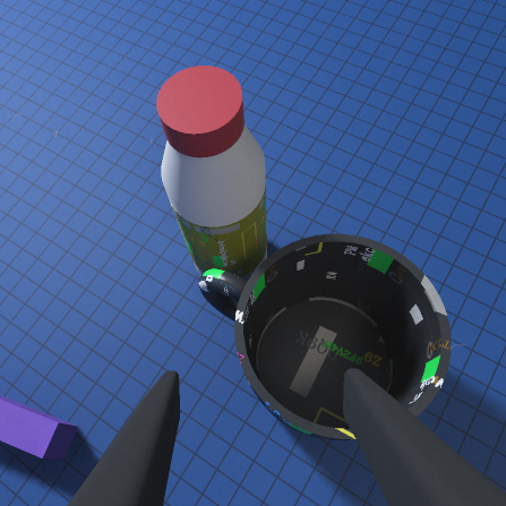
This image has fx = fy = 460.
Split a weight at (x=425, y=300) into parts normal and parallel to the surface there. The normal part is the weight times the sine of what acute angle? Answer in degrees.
about 2°
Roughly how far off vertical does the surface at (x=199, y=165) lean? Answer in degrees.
about 20°
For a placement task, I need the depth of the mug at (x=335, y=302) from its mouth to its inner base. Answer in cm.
about 7 centimeters
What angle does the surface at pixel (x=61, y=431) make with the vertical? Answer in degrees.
about 1°
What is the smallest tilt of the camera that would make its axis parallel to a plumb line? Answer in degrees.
about 25°
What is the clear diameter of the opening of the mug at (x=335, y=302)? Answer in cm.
about 8 centimeters
